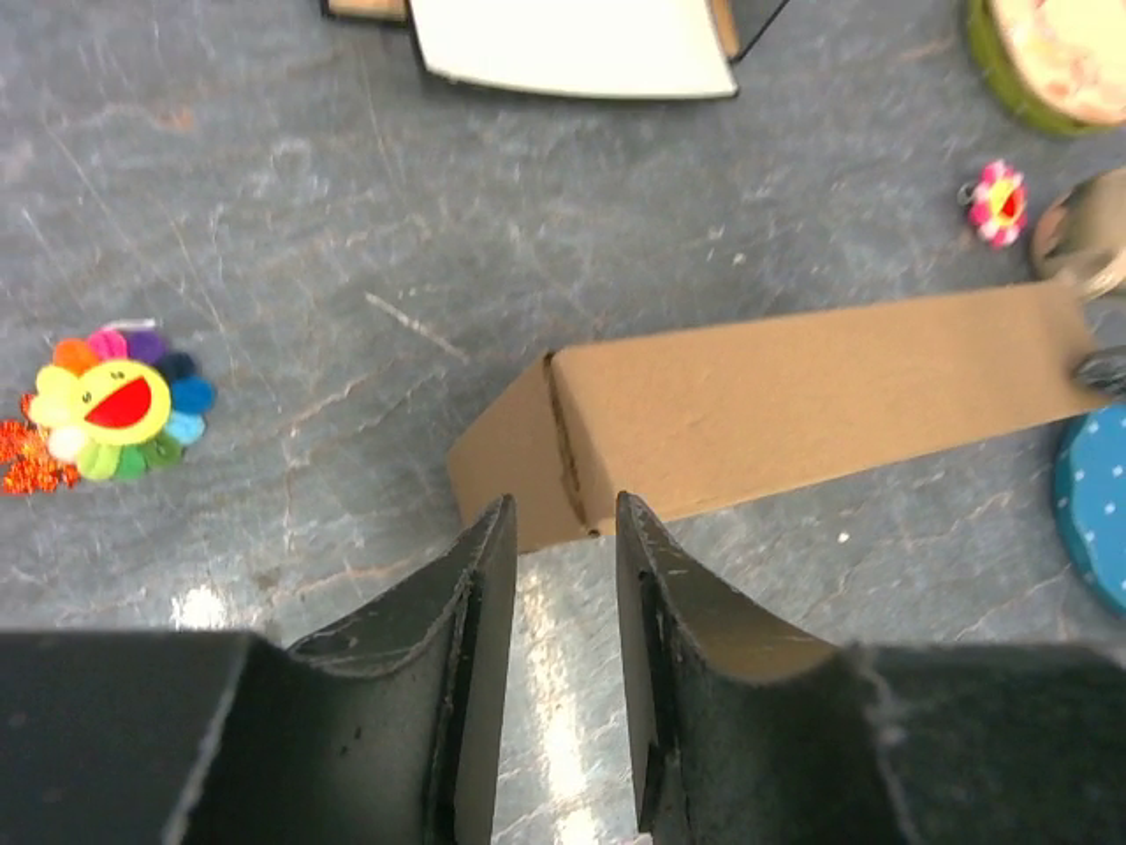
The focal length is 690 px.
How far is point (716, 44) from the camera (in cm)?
47.0
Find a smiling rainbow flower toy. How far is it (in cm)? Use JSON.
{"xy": [109, 402], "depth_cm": 31.6}
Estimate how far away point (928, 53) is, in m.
0.601
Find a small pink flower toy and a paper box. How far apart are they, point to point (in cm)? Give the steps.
Small pink flower toy: pixel (996, 198), depth ~ 56.0 cm
Paper box: pixel (790, 414), depth ~ 23.5 cm
Offset in the image plane ~ 32.9 cm
Depth offset = 56.0 - 23.5 = 32.5 cm
Total distance = sqrt(offset in the image plane**2 + depth offset**2) = sqrt(32.9**2 + 32.5**2) = 46.2 cm
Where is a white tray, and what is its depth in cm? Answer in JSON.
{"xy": [572, 46], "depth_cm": 43.2}
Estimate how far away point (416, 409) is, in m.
0.383
